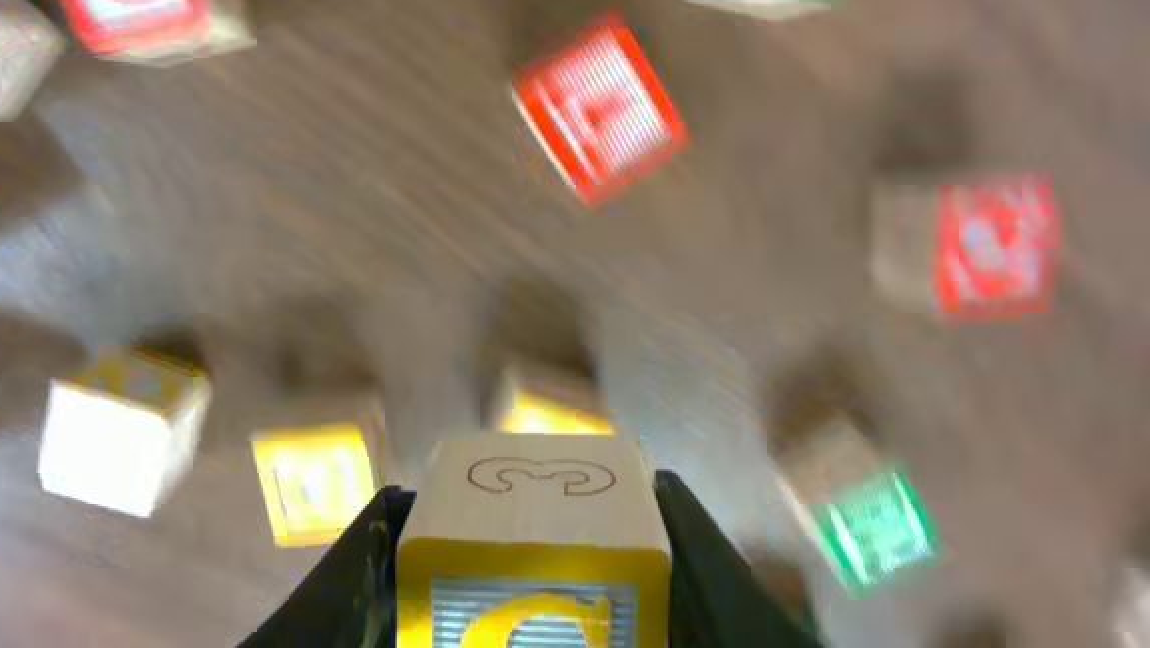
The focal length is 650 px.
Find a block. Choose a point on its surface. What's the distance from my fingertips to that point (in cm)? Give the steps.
Where the fingertips would meet: pixel (507, 519), depth: about 9.5 cm
Block: pixel (533, 547), depth: about 7.6 cm
Ahead = object depth - fingertip depth = 7.6 - 9.5 = -1.9 cm
Right of the fingertips: about 0.3 cm
Down from the fingertips: about -0.3 cm
Straight-line distance = sqrt(ahead^2 + right^2 + down^2) = sqrt((-1.9)^2 + 0.3^2 + (-0.3)^2) = 1.9 cm
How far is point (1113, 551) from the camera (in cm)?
23.3
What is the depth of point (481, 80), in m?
0.181
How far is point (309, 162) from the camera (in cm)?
18.5
